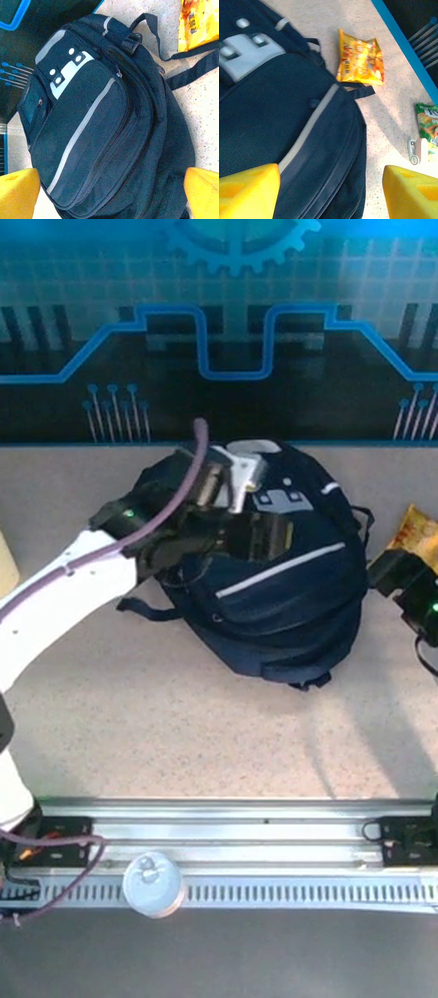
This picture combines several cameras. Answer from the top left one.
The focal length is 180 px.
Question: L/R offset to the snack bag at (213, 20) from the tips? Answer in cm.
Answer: right 14.3

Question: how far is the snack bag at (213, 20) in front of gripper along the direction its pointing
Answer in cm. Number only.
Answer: 20.9

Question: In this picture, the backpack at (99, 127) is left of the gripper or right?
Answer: left

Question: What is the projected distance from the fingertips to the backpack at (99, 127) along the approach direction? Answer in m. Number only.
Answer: 0.141

